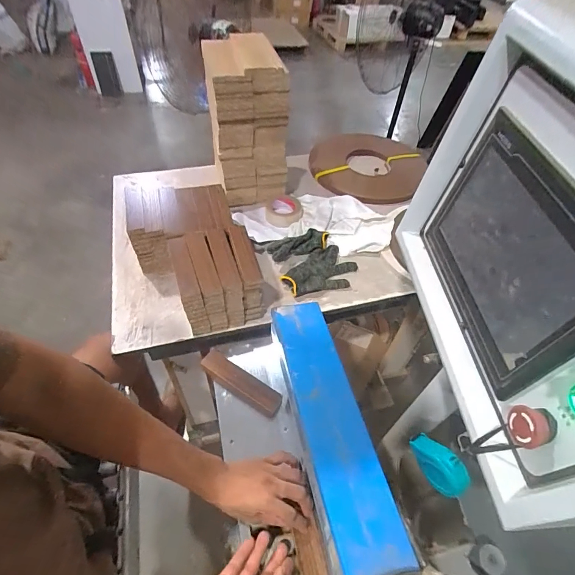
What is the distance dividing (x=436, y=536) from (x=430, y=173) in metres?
0.724

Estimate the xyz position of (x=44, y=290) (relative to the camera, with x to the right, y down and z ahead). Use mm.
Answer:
(-1529, 21, 2242)

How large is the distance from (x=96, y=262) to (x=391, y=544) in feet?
7.131

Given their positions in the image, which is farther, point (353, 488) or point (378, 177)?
point (378, 177)

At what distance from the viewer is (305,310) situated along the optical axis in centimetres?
72.3

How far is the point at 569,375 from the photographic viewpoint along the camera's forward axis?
1.031 ft

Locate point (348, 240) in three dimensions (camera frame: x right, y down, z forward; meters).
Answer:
(0.175, -0.134, 1.032)

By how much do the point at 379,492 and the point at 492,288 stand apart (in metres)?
0.332

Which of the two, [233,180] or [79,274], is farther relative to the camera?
[79,274]

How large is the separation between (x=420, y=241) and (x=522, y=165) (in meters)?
0.219

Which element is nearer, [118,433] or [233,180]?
[118,433]

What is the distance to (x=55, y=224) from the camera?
2171 millimetres

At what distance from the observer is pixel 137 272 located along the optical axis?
0.925m

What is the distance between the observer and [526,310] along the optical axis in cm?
36.2

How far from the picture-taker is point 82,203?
214.5cm

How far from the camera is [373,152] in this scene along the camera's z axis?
1335 mm

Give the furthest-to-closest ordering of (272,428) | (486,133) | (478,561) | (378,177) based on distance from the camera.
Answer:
1. (378,177)
2. (272,428)
3. (478,561)
4. (486,133)

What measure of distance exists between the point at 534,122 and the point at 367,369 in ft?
3.814

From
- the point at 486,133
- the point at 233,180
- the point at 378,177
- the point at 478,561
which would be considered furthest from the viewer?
the point at 378,177

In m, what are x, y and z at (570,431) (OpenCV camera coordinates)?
(0.250, 0.127, 0.310)

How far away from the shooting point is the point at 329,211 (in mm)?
1116

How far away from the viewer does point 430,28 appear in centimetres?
200.8

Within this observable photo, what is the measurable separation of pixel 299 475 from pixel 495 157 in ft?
1.695
